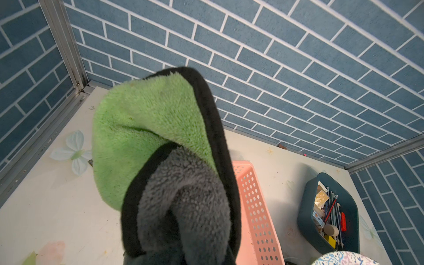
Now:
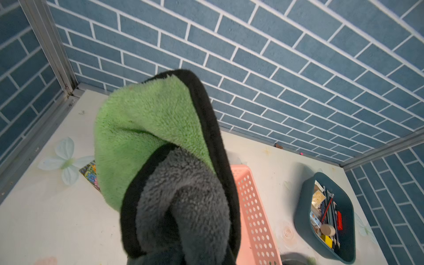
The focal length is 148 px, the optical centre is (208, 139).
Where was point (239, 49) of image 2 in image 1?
[243, 48]
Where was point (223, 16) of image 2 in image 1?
[228, 16]
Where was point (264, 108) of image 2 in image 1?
[268, 108]
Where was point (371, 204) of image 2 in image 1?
[377, 207]
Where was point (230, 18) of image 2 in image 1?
[235, 18]
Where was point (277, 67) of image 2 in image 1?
[280, 66]
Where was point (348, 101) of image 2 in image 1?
[352, 101]
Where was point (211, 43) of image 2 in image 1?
[216, 42]
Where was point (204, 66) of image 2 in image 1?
[209, 65]
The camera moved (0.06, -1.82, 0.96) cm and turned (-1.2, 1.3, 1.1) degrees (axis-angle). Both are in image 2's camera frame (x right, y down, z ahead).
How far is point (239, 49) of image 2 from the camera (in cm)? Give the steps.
Same point in image 1: (243, 48)
Lens distortion: small, but non-square pixels can throw off triangulation
Estimated depth ≈ 36.0 cm
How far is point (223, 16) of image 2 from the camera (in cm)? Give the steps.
Same point in image 1: (228, 16)
Lens distortion: small, but non-square pixels can throw off triangulation
Estimated depth ≈ 31.3 cm
